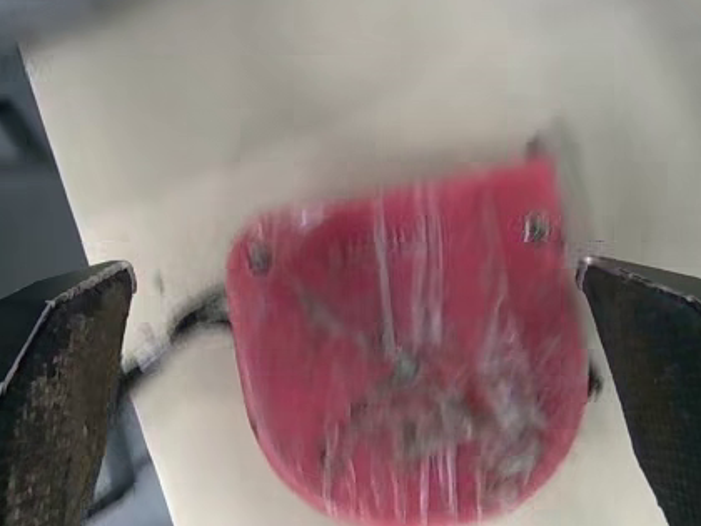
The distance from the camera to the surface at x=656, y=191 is 12.6 centimeters.
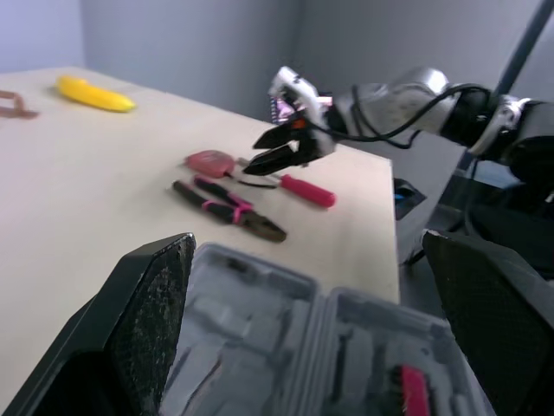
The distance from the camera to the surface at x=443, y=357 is 26.7 centimeters.
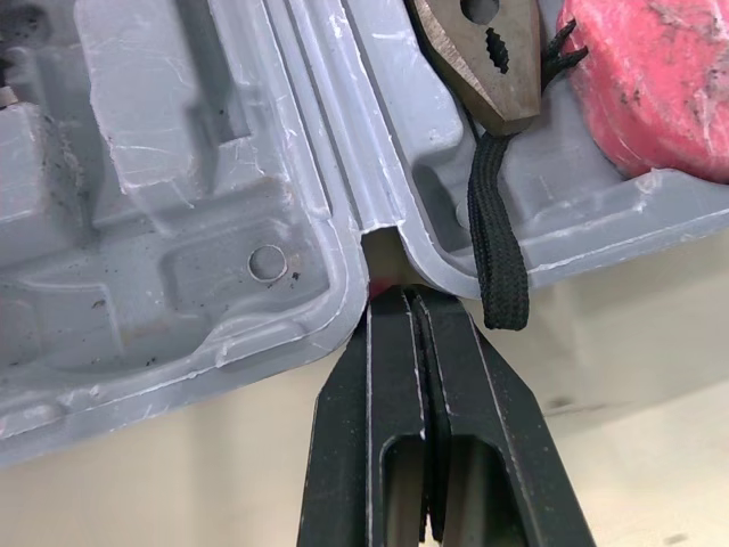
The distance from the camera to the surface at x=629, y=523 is 10.4 centimeters.
